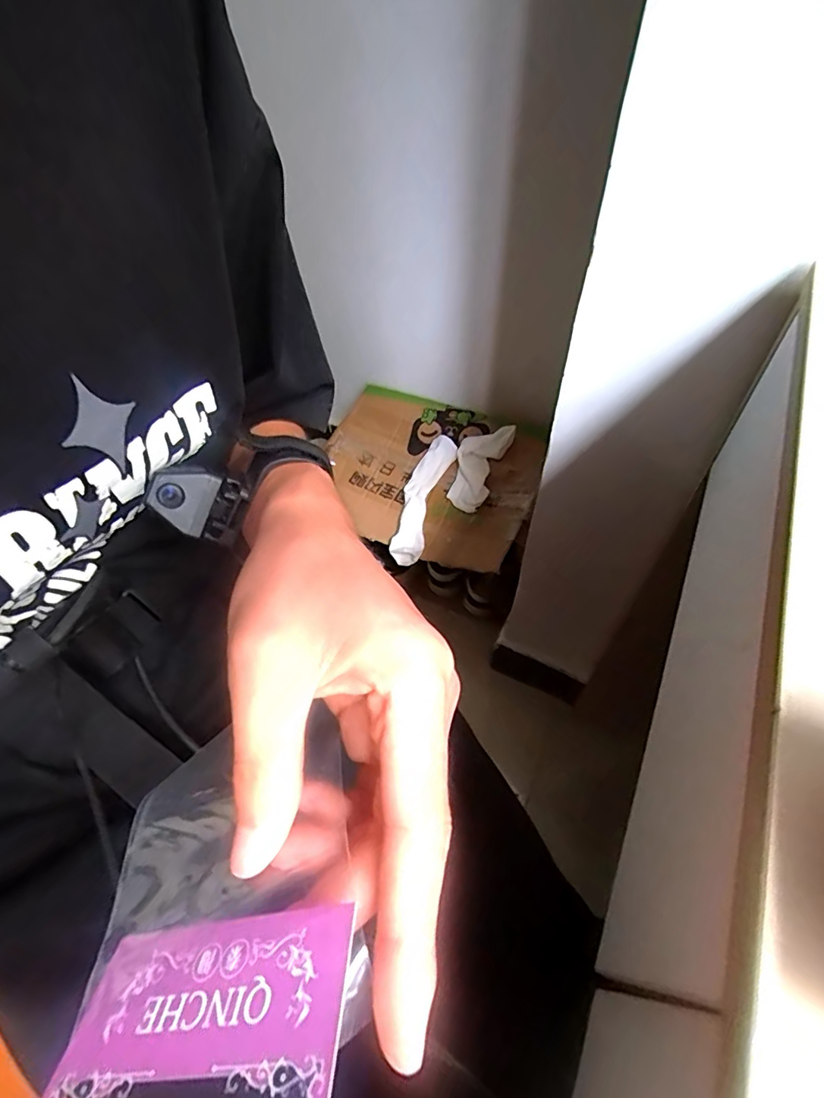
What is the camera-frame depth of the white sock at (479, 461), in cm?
92.8
